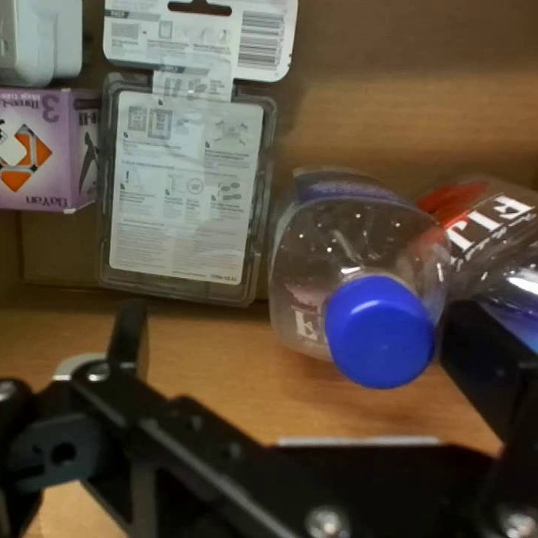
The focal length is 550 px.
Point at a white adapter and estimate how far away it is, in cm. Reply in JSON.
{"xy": [32, 28], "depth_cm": 26.3}
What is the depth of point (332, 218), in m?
0.20
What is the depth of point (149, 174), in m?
0.31
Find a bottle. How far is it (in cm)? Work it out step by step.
Location: (361, 247)
Opposite edges: (270, 266), (444, 290)
Size in the image = √((444 − 270)² + (290 − 266)²) = 176 px
Physical size ≈ 6.1 cm
Distance = focal length × physical size ÷ size in the image = 550 × 6.1 ÷ 176 = 19.1 cm
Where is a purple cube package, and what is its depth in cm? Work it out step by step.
Location: (25, 129)
Opposite edges: (21, 210), (25, 89)
Size in the image = √((25 − 21)² + (210 − 89)²) = 121 px
Physical size ≈ 6.0 cm
Distance = focal length × physical size ÷ size in the image = 550 × 6.0 ÷ 121 = 27.3 cm
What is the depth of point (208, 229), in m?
0.32
